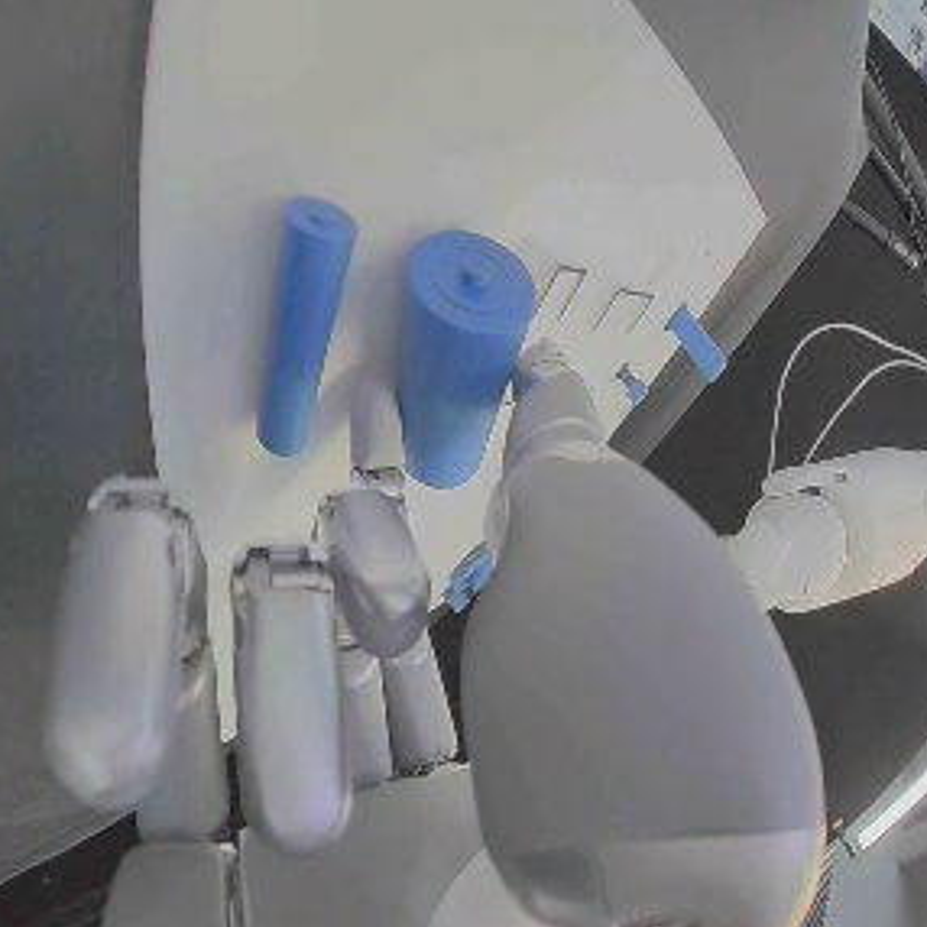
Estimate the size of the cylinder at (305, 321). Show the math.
Actual size ≈ 5.0 cm
Edges: (284, 456), (324, 203)
Size in the image = √((324 − 284)² + (456 − 203)²) = 256 px
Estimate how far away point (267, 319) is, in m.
0.090
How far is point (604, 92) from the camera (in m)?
0.098
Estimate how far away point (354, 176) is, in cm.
7.9
